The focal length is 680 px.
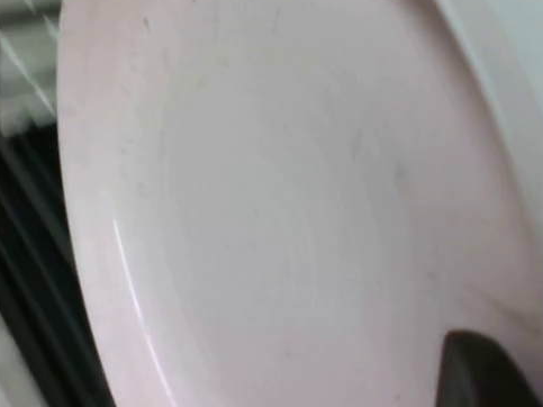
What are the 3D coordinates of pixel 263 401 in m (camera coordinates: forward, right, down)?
(0.208, -0.002, 0.060)

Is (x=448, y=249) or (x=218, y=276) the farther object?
(x=218, y=276)

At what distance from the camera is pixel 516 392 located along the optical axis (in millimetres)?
95

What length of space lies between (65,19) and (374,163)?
0.115m

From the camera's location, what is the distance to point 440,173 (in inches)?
5.32

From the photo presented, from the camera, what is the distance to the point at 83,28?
0.694 feet

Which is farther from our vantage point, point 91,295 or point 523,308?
point 91,295

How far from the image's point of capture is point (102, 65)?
0.219m

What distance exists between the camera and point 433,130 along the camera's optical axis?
0.133 meters

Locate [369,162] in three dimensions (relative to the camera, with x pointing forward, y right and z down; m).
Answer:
(0.156, 0.022, -0.009)

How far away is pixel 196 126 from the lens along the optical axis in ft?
0.687

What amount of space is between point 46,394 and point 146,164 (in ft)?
0.615

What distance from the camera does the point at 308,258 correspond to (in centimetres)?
18.3

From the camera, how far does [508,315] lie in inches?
4.80

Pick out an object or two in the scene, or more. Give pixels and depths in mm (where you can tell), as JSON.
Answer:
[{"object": "plate", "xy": [281, 195], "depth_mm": 188}, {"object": "rack", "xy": [12, 217]}]

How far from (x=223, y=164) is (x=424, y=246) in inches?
3.09

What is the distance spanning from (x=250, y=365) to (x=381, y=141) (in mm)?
95

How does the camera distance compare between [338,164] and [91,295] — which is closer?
[338,164]
